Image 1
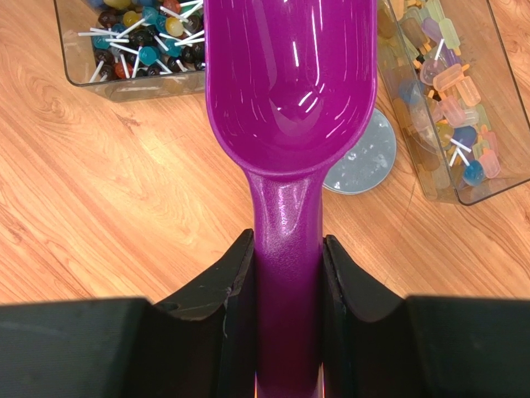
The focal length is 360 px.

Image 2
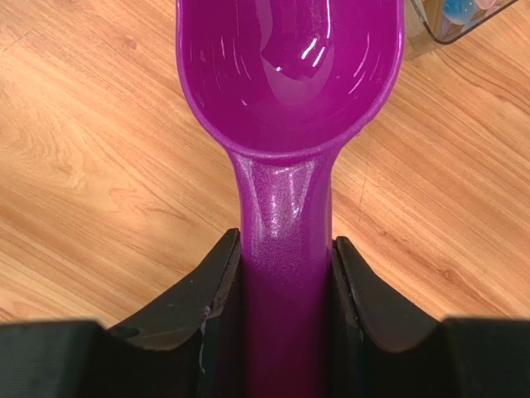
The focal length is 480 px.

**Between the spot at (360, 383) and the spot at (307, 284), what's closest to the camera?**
Closer: the spot at (360, 383)

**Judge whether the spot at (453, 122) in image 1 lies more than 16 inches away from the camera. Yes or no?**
No

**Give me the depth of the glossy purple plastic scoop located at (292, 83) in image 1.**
Maybe 4.8 inches.

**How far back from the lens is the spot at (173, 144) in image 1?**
Looks like 13.1 inches.

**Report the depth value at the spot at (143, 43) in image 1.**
It's 12.1 inches away.

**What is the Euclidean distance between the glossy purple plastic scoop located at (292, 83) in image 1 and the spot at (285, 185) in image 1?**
1.5 inches

